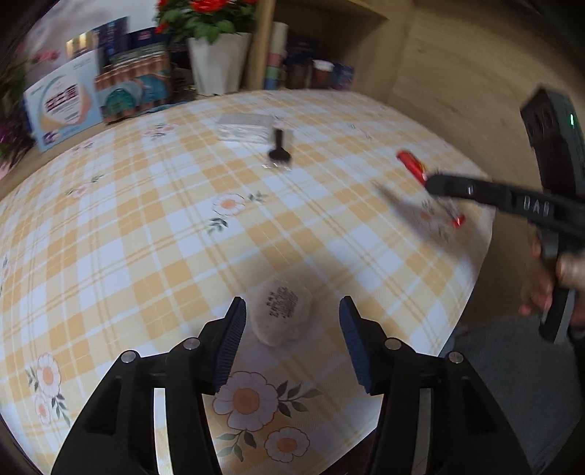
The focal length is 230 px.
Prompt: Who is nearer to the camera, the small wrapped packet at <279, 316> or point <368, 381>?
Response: Point <368, 381> is closer to the camera.

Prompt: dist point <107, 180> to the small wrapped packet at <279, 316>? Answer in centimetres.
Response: About 26.7 centimetres.

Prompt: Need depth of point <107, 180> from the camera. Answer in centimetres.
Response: Close to 20.7 centimetres.

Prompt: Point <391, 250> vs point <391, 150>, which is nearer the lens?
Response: Point <391, 250> is closer to the camera.

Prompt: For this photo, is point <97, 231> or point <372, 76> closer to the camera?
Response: Point <97, 231>, it seems.

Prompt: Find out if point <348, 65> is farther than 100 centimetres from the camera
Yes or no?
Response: No

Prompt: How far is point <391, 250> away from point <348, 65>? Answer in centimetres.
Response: The distance is about 81.7 centimetres.

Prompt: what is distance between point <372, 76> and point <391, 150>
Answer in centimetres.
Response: My estimate is 52.6 centimetres.

